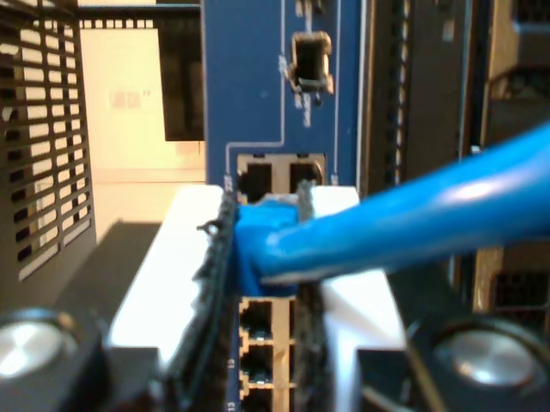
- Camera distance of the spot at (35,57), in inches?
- I'd estimate 15.8 inches.
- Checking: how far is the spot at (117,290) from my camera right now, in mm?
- That's 73 millimetres.
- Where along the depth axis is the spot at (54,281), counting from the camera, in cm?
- Around 42.5 centimetres.
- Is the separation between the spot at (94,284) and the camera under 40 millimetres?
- nope
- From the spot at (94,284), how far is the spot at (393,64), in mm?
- It comes to 97 millimetres.
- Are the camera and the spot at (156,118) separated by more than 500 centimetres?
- nope
